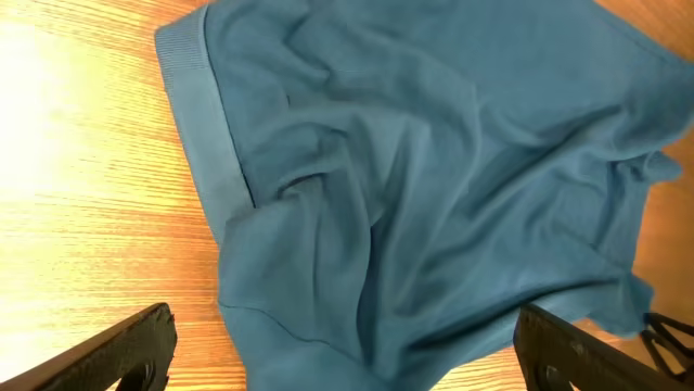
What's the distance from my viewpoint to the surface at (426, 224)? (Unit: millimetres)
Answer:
319 millimetres
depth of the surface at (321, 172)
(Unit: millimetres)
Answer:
261 millimetres
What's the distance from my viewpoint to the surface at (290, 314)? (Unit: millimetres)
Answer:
256 millimetres
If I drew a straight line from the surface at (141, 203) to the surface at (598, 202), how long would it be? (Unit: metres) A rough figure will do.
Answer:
0.53 metres
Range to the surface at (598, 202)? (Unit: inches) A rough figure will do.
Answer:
19 inches
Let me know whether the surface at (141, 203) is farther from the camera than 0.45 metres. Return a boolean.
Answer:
false
